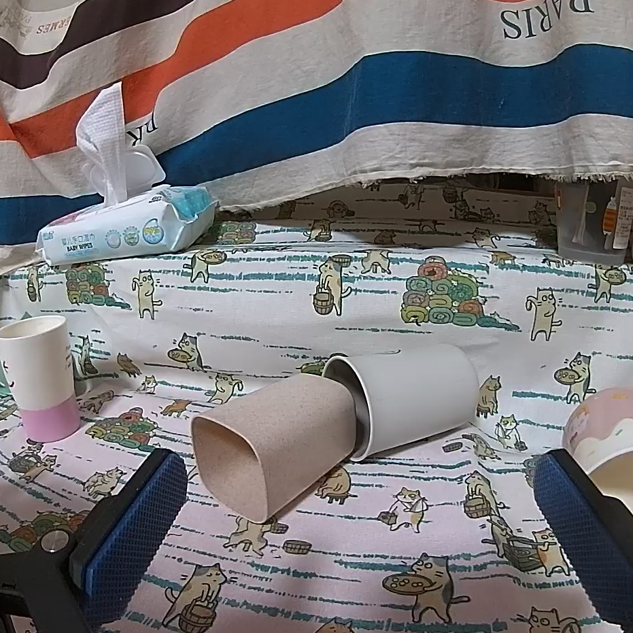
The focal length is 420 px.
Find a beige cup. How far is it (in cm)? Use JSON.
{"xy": [268, 443], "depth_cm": 23.3}
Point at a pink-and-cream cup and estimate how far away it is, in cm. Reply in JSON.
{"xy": [620, 437], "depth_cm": 19.4}
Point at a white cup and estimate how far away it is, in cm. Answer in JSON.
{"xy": [35, 345], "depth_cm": 27.5}
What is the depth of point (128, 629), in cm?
14.5
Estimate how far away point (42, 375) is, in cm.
28.5
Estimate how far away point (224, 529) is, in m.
0.232
